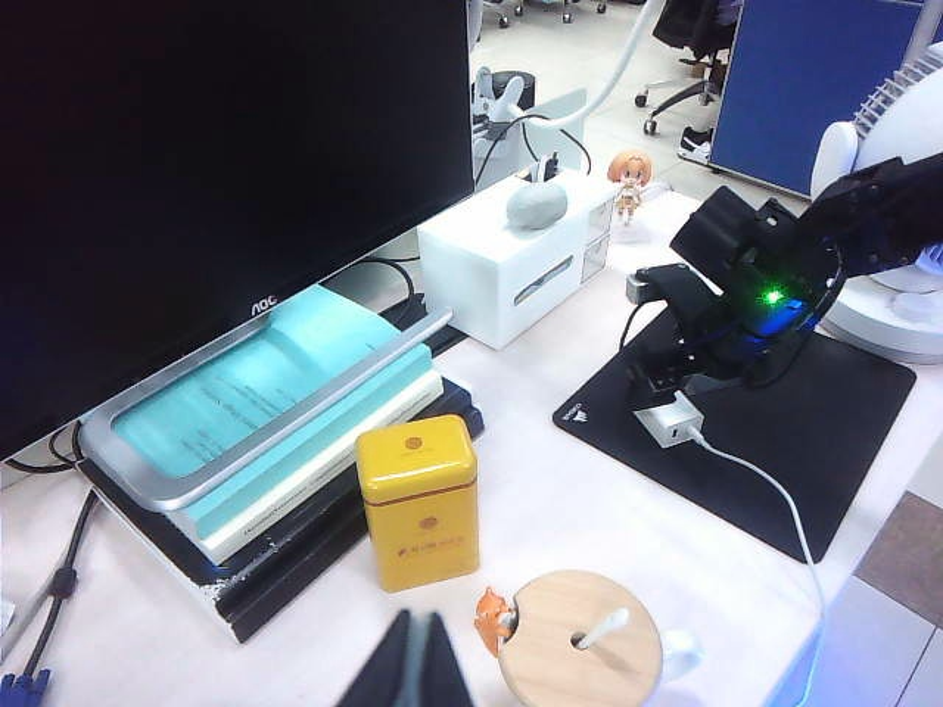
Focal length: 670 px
Tell me whether the yellow tin seen at (417, 467) is left or right of the white adapter in the image.
left
Would the yellow tin seen at (417, 467) turn out narrow enough for fingers spreading to 20 centimetres? Write 1 for yes and 0 for no.
1
